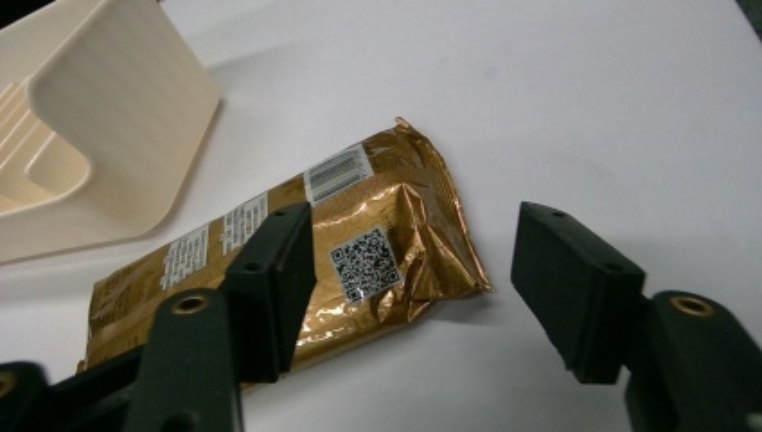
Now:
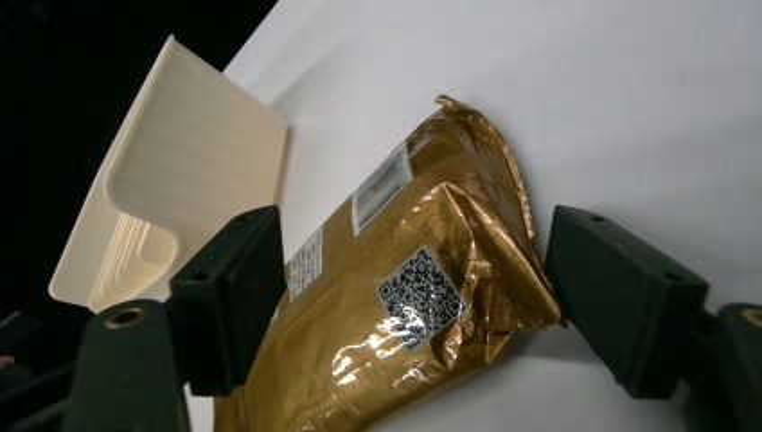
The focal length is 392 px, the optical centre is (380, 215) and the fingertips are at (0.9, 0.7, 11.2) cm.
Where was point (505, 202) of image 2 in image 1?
[444, 206]
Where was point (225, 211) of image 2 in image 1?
[147, 157]
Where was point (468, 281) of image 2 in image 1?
[406, 260]
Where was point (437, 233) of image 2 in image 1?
[391, 219]
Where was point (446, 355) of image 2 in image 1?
[380, 311]
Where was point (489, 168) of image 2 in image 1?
[434, 181]
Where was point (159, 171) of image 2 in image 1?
[88, 90]
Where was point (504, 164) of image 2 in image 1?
[444, 181]
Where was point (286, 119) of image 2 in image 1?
[220, 91]
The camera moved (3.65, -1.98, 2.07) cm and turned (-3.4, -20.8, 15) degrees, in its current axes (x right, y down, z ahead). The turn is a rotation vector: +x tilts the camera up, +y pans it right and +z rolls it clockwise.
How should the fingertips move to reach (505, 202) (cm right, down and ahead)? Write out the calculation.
Same point in image 1: (444, 206)
Lens distortion: small
Corrected for the turn = (444, 206) rotated by (3.4, 20.8, -15) degrees = (597, 141)
Disparity in x = 597 - 505 = 92 px
Pixels from centre = 597 - 380 = 217 px
Depth = (focal length * move right - pixels from centre * move ahead) / disparity = (392 * 3.65 - 217 * 2.07) / 92 = (1430.8 - 449.19) / 92 = 981.61 / 92 = 10.7 cm
Right of the camera = (x - centre x) * depth / focal length = (505 - 380) * 10.7 / 392 = 3.4 cm
Down from the camera = (y - centre y) * depth / focal length = (202 - 215) * 10.7 / 392 = -0.4 cm
Offset = (right, down, depth) - fingertips = (3.4, -0.4, 10.7) - (0.9, 0.7, 11.2) = (2.5, -1.1, -0.5) cm
Would closing now pinch that exact spot? maybe
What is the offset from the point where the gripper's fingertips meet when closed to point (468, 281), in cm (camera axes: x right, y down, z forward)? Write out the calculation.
Same point in image 1: (406, 260)
Lens distortion: small
Corrected for the turn = (406, 260) rotated by (3.4, 20.8, -15) degrees = (566, 211)
Disparity in x = 566 - 468 = 98 px
Pixels from centre = 566 - 380 = 186 px
Depth = (focal length * move right - pixels from centre * move ahead) / disparity = (392 * 3.65 - 186 * 2.07) / 98 = (1430.8 - 385.02) / 98 = 1045.78 / 98 = 10.7 cm
Right of the camera = (x - centre x) * depth / focal length = (468 - 380) * 10.7 / 392 = 2.4 cm
Down from the camera = (y - centre y) * depth / focal length = (281 - 215) * 10.7 / 392 = 1.8 cm
Offset = (right, down, depth) - fingertips = (2.4, 1.8, 10.7) - (0.9, 0.7, 11.2) = (1.5, 1.1, -0.5) cm
Would closing now pinch that exact spot? yes
